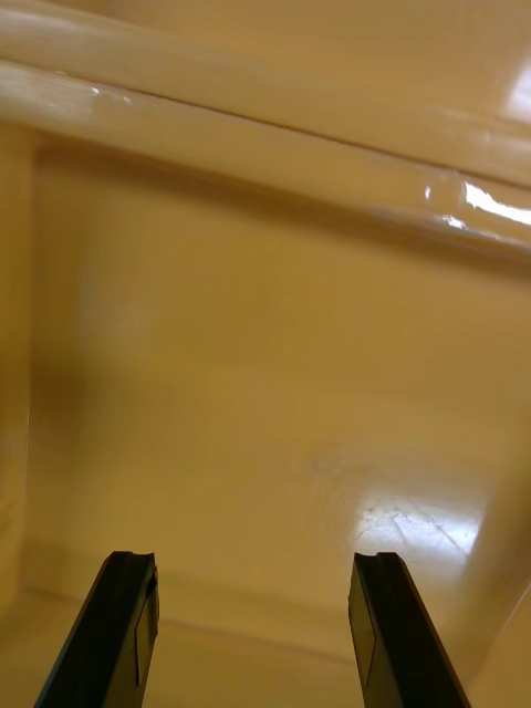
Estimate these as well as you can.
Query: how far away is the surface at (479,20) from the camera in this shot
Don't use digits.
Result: sixteen centimetres
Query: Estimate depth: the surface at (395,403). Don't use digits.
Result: twenty-two centimetres
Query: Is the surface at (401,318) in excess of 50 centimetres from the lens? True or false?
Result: false
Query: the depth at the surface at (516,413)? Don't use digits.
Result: twenty-two centimetres
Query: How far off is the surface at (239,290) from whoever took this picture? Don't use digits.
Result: twenty centimetres
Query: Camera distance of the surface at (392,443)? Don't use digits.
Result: twenty-three centimetres
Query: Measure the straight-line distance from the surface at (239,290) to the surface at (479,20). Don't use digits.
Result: fourteen centimetres
